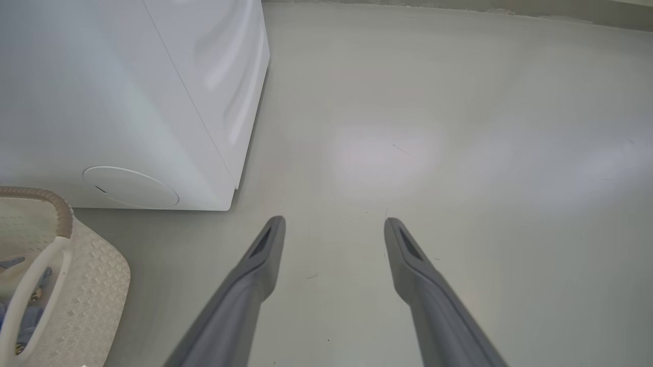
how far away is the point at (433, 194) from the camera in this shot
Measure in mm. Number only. 387
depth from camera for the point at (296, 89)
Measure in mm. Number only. 525
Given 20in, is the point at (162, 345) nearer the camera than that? Yes.
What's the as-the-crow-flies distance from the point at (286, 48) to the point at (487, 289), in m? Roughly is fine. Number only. 0.63
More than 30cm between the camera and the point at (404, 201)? Yes.
